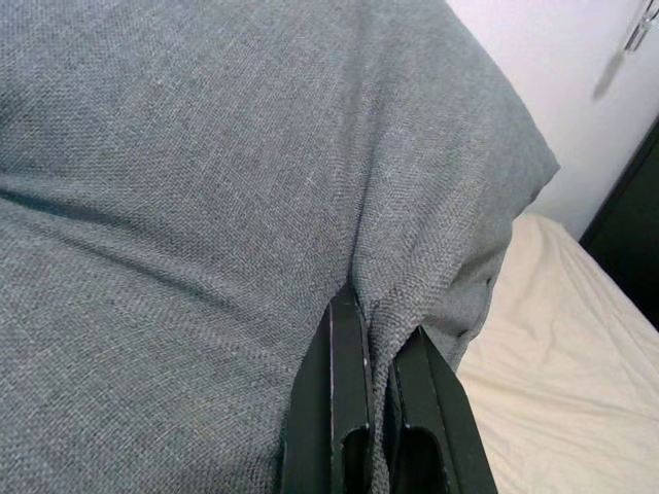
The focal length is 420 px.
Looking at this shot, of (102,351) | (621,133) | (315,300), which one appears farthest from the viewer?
(621,133)

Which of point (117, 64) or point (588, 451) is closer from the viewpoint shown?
point (117, 64)

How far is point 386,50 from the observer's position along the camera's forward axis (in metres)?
0.139

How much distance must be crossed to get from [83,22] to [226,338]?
0.273 ft

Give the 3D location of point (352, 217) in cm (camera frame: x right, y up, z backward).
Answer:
(0.6, 0.6, -11.2)

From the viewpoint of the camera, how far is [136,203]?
0.097 m

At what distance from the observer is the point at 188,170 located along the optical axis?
100mm

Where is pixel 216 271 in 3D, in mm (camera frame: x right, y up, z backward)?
(-27, -7, -99)

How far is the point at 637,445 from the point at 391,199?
65.7 cm

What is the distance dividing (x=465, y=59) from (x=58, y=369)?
154mm

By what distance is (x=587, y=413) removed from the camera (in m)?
0.585

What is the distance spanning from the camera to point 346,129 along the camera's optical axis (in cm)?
12.1

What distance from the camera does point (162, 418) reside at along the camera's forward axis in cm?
7.8

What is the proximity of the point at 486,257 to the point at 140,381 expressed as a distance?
101 mm

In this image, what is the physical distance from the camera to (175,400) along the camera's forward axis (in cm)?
8.1

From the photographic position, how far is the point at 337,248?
10.9 centimetres

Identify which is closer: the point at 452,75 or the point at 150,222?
the point at 150,222

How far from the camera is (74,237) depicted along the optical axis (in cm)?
9.6

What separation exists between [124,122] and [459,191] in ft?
0.282

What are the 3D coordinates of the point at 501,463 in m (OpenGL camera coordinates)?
(0.210, -0.271, -0.506)

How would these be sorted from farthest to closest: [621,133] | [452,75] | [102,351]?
[621,133] → [452,75] → [102,351]

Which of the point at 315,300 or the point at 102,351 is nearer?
the point at 102,351

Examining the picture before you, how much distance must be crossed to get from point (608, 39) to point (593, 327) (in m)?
0.576
